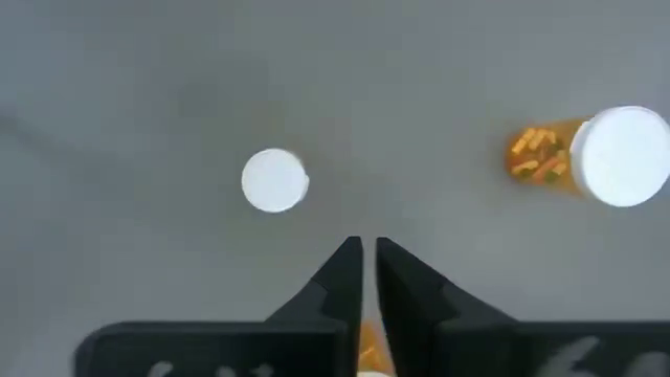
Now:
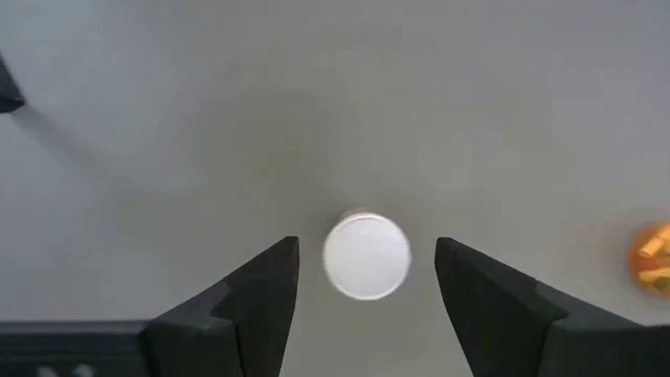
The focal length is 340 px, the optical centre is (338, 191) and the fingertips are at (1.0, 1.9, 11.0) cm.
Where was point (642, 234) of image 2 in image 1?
[512, 138]
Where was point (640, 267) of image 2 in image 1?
[512, 164]
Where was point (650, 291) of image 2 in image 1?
[522, 181]
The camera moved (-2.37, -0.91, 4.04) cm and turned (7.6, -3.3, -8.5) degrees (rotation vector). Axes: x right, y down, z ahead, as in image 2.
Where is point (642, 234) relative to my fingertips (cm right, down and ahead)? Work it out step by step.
In image 1: (512, 138)
Lens distortion: small
Without the rotation = (512, 138) rotated by (-7.6, 3.3, 8.5) degrees = (539, 211)
Disparity in x = 539 - 642 = -103 px
Pixels from centre = 539 - 338 = 201 px
Depth = (focal length * move right - pixels from centre * move ahead) / disparity = (340 * (-2.37) - 201 * 4.04) / (-103) = (-805.8 - 812.04) / (-103) = -1617.84 / (-103) = 15.7 cm
Right of the camera ~ 14.2 cm
Down from the camera ~ 2.0 cm
From the fingertips = (right, down, depth) - fingertips = (14.2, 2.0, 15.7) - (1.0, 1.9, 11.0) = (13.2, 0.1, 4.7) cm
Is that point where the fingertips would close? no
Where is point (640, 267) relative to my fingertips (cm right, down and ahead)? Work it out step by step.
In image 1: (512, 164)
Lens distortion: small
Without the rotation = (512, 164) rotated by (-7.6, 3.3, 8.5) degrees = (537, 237)
Disparity in x = 537 - 640 = -103 px
Pixels from centre = 537 - 338 = 199 px
Depth = (focal length * move right - pixels from centre * move ahead) / disparity = (340 * (-2.37) - 199 * 4.04) / (-103) = (-805.8 - 803.96) / (-103) = -1609.76 / (-103) = 15.6 cm
Right of the camera ~ 14.1 cm
Down from the camera ~ 3.5 cm
From the fingertips = (right, down, depth) - fingertips = (14.1, 3.5, 15.6) - (1.0, 1.9, 11.0) = (13.1, 1.6, 4.6) cm
Is that point where the fingertips would close? no
